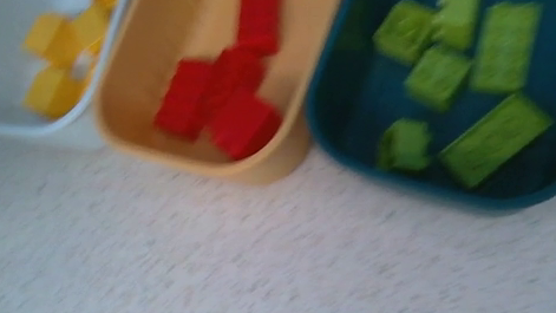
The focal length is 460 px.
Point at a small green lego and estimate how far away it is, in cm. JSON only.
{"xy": [516, 122], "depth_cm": 29.6}
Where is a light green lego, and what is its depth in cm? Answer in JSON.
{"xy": [511, 24], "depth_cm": 31.2}
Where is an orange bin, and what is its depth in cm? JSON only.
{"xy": [185, 6], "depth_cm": 39.0}
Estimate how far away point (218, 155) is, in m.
0.37
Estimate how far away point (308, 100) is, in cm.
28.4
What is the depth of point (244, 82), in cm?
35.3
